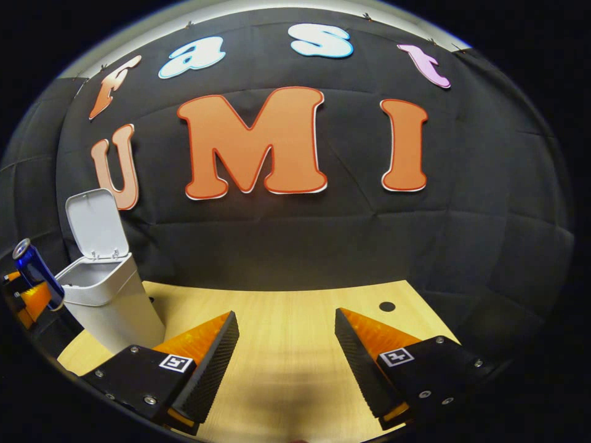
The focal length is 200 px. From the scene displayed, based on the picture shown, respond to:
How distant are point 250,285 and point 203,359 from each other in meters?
0.594

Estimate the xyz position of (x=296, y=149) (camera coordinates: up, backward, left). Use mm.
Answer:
(198, -455, -5)

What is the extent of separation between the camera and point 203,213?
0.512 meters

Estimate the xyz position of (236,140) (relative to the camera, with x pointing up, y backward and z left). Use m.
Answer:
(0.227, -0.434, 0.139)

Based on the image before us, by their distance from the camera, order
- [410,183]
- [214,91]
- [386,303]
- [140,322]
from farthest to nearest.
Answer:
[386,303]
[410,183]
[214,91]
[140,322]

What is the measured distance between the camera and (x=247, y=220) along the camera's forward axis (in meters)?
0.529

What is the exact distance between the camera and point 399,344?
0.080m

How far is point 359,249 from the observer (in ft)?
1.937

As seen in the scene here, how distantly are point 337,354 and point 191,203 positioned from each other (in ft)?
1.981

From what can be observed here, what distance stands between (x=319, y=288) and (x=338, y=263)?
134 mm

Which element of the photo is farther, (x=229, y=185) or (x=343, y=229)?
(x=343, y=229)

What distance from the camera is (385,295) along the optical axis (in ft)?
1.986

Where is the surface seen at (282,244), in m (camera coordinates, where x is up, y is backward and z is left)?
(-0.075, -0.566, 0.036)

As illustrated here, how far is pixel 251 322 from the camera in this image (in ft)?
1.659

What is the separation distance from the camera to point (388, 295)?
1.966 ft

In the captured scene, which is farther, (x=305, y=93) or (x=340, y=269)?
(x=340, y=269)

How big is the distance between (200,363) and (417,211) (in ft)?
2.165

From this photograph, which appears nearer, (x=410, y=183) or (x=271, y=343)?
(x=271, y=343)

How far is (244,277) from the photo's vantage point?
0.613 metres

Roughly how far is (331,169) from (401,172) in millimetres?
213

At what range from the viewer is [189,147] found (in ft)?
1.429

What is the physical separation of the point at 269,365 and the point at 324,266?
0.375 meters

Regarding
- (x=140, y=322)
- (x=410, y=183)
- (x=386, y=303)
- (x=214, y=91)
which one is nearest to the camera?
(x=140, y=322)
